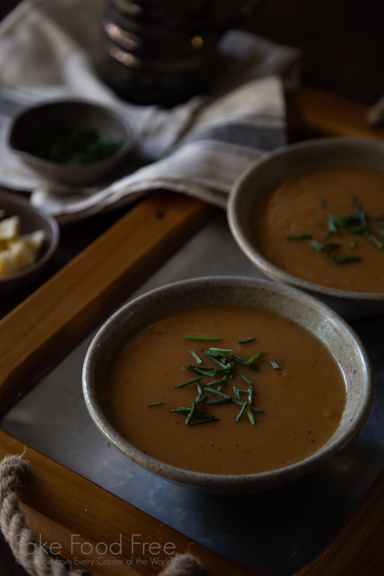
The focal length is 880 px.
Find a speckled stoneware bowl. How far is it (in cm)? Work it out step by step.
Location: (242, 297)
Endpoints: (85, 361), (370, 376)
Size in the image = sqrt((370 - 85)^2 + (376 - 361)^2) = 285 px
Real size ≈ 16.2 cm
Depth = focal length * real size / size in the image = 880 * 16.2 / 285 = 50.0 cm
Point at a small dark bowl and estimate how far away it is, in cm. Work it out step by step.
Location: (73, 122)
Endpoints: (9, 135), (134, 143)
Size in the image = sqrt((134 - 9)^2 + (143 - 135)^2) = 125 px
Real size ≈ 10.3 cm
Depth = focal length * real size / size in the image = 880 * 10.3 / 125 = 72.5 cm
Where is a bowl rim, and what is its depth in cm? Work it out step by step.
Location: (222, 478)
Endpoints: (82, 386), (373, 400)
Size in the image = sqrt((373 - 82)^2 + (400 - 386)^2) = 291 px
Real size ≈ 15.0 cm
Depth = focal length * real size / size in the image = 880 * 15.0 / 291 = 45.4 cm
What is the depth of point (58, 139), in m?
0.731
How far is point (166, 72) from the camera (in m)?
0.750
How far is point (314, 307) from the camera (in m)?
0.518
